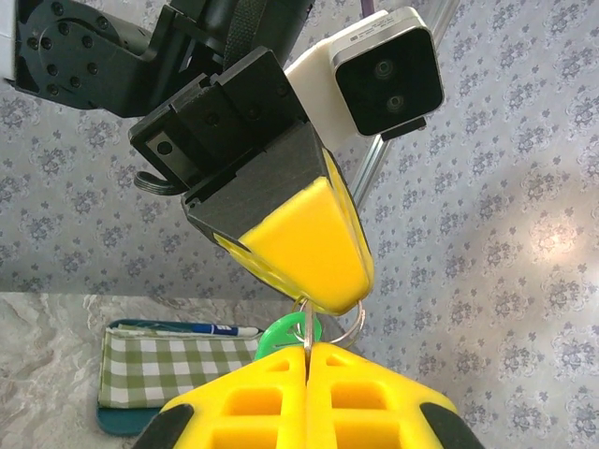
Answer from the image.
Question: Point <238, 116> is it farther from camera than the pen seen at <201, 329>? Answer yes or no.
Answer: No.

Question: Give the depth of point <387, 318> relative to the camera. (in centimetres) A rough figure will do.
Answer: I'd say 82 cm.

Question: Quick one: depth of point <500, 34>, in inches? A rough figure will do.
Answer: Estimated at 28 in.

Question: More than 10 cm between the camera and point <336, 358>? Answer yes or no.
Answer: No.

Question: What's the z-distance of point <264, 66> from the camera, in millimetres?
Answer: Close to 140 mm.

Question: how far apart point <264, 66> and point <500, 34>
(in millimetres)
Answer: Around 754 mm, point to point.

